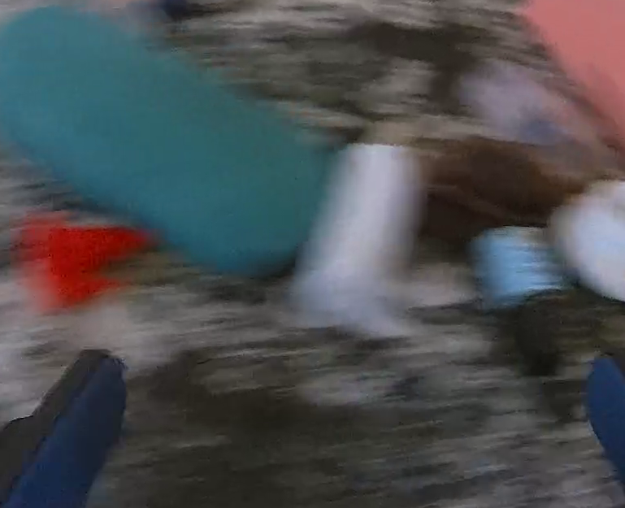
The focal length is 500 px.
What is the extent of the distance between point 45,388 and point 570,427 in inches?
7.03

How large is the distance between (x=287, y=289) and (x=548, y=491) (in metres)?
0.116

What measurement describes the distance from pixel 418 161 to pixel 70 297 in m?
0.146

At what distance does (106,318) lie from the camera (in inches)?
7.41

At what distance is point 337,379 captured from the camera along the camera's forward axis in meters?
0.185

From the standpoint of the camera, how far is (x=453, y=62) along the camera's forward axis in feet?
0.969

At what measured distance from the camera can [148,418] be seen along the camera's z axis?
0.557ft

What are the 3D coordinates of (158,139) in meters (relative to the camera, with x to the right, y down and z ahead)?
(-0.054, -0.038, 0.187)

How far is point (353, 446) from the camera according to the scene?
172mm

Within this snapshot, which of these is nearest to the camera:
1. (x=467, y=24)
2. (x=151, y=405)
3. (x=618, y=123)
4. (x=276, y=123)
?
(x=151, y=405)

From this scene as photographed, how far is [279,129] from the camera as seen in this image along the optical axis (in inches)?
8.06

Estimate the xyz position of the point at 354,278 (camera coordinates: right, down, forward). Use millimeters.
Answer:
(14, 8, 188)

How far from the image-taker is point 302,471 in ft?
0.543

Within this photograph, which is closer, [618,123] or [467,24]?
[618,123]

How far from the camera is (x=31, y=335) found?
0.180 meters

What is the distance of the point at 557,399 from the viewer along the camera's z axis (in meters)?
0.185

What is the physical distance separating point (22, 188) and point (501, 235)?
0.198 meters

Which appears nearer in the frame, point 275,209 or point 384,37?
point 275,209

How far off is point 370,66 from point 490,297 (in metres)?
0.145

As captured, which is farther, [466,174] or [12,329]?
[466,174]

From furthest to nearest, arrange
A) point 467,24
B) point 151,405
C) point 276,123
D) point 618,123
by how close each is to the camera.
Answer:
point 467,24 > point 618,123 > point 276,123 > point 151,405

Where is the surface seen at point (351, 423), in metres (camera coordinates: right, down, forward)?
(0.012, 0.055, 0.176)

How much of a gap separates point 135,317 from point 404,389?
0.095 metres
